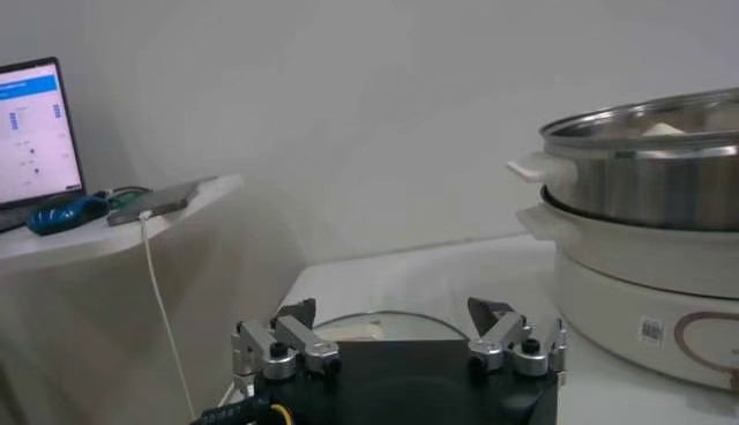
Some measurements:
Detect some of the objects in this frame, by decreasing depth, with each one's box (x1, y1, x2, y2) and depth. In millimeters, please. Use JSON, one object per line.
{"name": "laptop", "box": [0, 58, 84, 231], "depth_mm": 641}
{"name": "grey smartphone", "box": [107, 182, 199, 226], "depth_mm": 434}
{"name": "blue computer mouse", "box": [27, 195, 109, 236], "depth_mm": 414}
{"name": "white electric cooker", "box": [508, 89, 739, 393], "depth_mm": 302}
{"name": "stainless steel steamer pot", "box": [508, 89, 739, 231], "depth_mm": 276}

